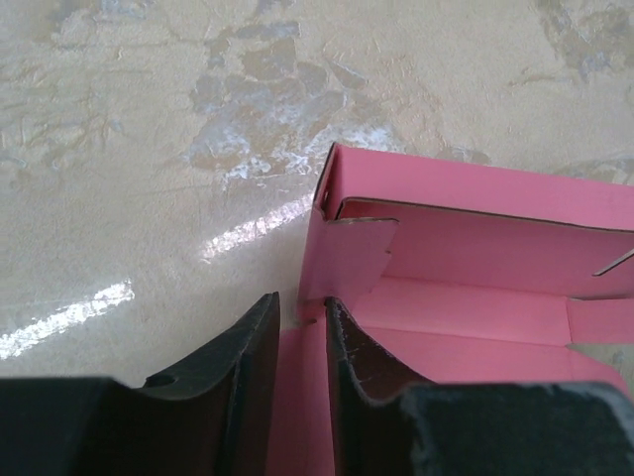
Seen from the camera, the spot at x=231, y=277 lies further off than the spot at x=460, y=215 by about 56 millimetres.
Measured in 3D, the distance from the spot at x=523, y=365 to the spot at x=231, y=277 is 137 millimetres.
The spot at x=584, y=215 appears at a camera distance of 118 millimetres.
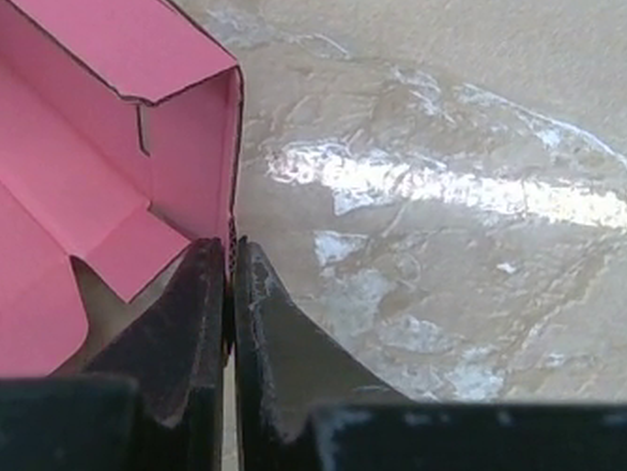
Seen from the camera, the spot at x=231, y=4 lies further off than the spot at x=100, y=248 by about 28 millimetres.
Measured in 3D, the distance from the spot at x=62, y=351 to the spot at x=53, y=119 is 61 millimetres.
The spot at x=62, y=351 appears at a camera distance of 181 millimetres.
